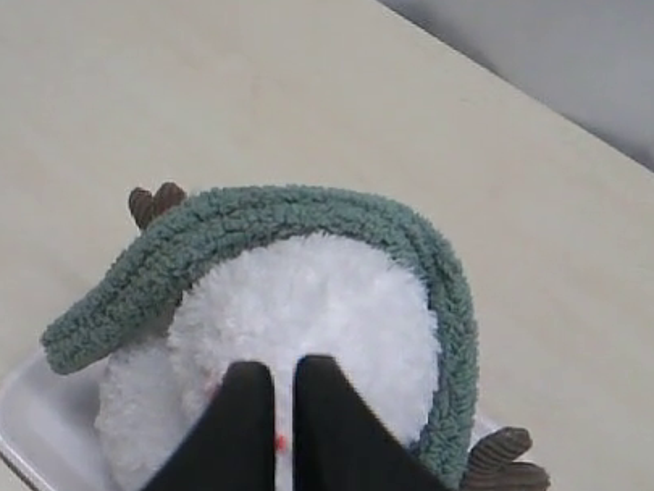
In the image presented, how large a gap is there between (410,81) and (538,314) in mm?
223

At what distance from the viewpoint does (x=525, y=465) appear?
343mm

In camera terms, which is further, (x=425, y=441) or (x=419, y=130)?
(x=419, y=130)

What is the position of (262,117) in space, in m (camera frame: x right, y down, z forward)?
(-0.049, -0.098, 0.601)

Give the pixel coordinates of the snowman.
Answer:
(301, 304)

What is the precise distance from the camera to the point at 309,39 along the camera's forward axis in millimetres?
664

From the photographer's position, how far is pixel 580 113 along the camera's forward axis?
2.204ft

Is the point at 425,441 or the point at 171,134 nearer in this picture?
the point at 425,441

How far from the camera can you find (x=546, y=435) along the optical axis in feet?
1.66

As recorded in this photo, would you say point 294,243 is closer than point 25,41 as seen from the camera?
Yes

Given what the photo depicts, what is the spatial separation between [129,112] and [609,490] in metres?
0.40

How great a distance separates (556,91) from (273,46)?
0.766 feet

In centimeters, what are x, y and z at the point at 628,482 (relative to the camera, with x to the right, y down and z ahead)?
(17.8, 14.1, 50.0)

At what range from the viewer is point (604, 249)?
1.986 ft

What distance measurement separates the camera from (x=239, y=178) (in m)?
0.56

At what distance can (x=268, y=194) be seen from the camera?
326mm

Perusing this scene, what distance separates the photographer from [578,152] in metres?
0.66

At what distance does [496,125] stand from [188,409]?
421 mm
